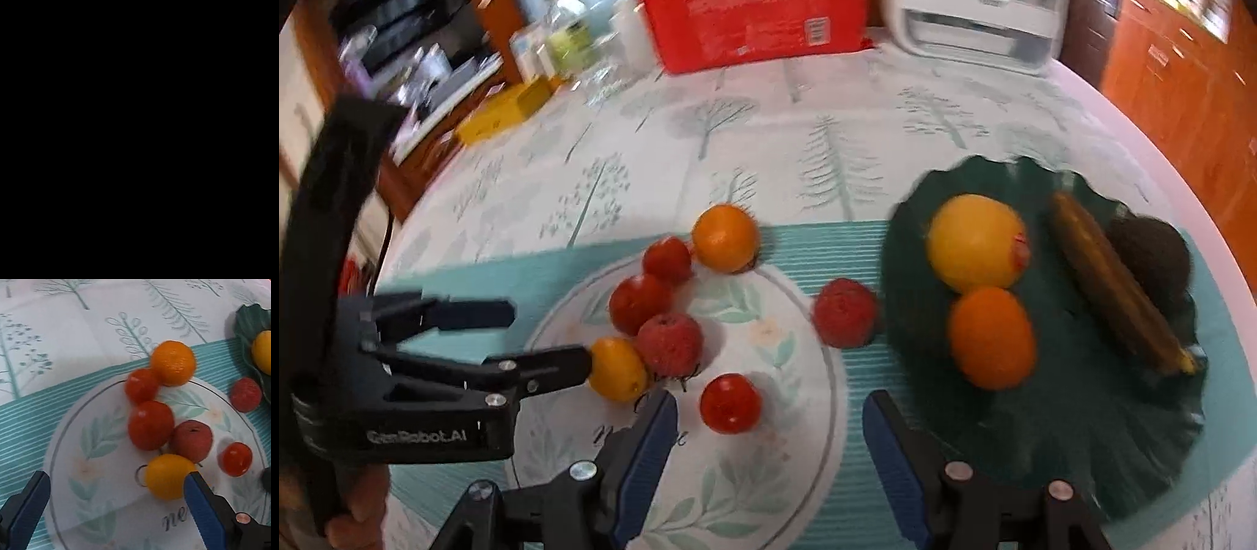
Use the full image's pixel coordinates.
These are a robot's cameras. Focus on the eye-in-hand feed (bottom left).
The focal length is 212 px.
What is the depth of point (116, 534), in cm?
13.4
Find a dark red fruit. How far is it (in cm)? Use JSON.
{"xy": [192, 440], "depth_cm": 14.0}
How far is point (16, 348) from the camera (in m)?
0.188
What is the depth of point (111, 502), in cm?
14.4
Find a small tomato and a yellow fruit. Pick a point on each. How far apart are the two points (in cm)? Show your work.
Small tomato: pixel (234, 458), depth ≈ 14.5 cm
Yellow fruit: pixel (167, 476), depth ≈ 12.9 cm
Offset across the image ≈ 6.1 cm
Depth offset = 14.5 - 12.9 = 1.6 cm
Distance = √(offset across the image² + depth offset²) = √(6.1² + 1.6²) = 6.3 cm
